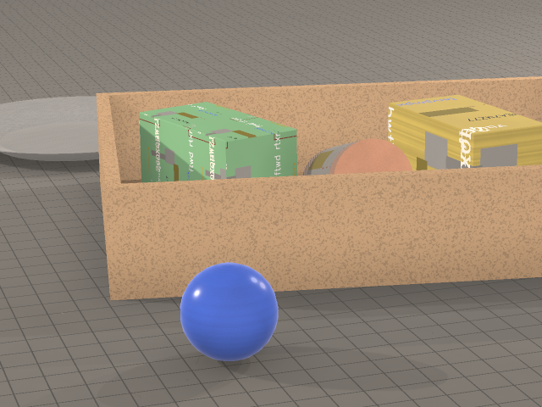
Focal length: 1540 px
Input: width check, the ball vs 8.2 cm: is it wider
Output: no
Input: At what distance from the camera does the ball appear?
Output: The camera sees the ball at a depth of 85.9 cm.
